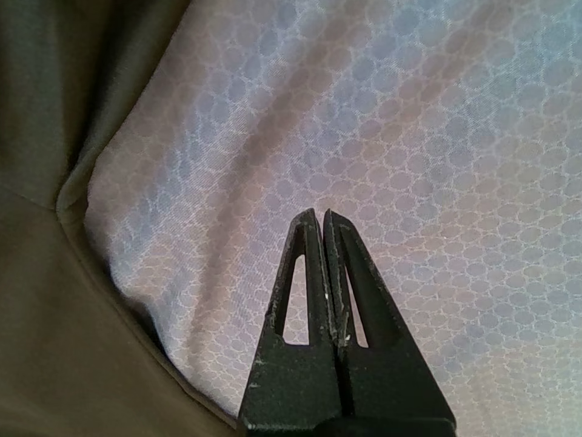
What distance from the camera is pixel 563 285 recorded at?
0.538 feet

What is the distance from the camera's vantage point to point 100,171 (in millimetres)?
161

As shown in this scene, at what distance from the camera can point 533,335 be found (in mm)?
179

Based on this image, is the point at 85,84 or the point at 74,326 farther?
the point at 74,326

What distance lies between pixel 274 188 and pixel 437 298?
0.090 m

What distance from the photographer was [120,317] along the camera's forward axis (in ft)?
0.642

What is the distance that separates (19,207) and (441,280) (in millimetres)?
177

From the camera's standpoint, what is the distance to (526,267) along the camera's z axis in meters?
0.163

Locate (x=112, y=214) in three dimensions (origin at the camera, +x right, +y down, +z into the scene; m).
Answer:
(-0.079, -0.002, 0.171)

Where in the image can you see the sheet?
(444, 152)

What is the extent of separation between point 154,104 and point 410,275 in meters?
0.126

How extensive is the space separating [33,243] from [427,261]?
166 mm

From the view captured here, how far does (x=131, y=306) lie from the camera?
0.195 meters

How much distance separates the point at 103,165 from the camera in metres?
0.159

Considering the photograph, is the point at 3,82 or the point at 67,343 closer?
the point at 3,82

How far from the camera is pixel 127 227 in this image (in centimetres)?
16.9

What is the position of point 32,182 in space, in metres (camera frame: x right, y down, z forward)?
(-0.097, -0.013, 0.144)
